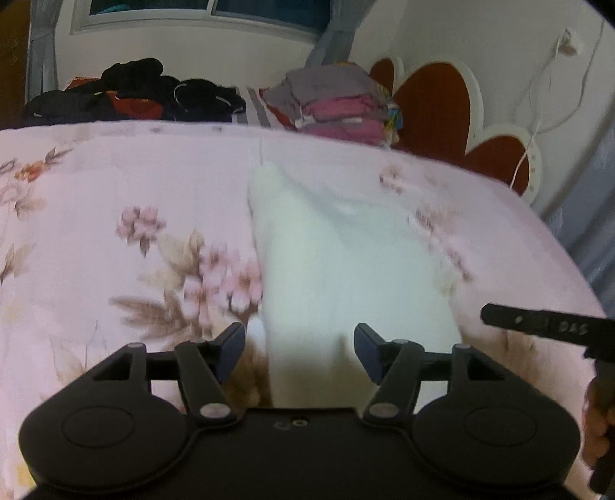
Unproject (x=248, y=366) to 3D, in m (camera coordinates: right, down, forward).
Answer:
(-0.039, 0.077, 0.198)

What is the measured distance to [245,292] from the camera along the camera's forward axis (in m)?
0.241

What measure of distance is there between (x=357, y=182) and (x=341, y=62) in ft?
5.332

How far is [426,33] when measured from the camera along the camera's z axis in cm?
122.9

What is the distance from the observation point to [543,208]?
2.623 ft

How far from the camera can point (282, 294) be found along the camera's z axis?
21.0cm

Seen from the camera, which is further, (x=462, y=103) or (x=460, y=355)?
(x=462, y=103)

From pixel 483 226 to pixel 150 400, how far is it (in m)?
0.618

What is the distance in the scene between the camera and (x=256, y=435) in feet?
0.173

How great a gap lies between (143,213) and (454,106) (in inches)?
56.12

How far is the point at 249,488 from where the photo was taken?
3.8 centimetres

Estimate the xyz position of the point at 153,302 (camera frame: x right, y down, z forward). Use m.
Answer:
(-0.117, 0.032, 0.206)

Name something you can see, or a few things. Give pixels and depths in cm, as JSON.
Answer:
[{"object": "pink floral bedspread", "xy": [115, 215], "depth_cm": 24.9}, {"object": "pink flowered bedspread", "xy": [115, 184], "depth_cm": 27.6}]

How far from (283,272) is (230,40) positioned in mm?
1834

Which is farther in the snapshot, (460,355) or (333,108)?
(333,108)

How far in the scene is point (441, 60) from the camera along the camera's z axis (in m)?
1.093

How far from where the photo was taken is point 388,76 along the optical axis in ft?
4.921
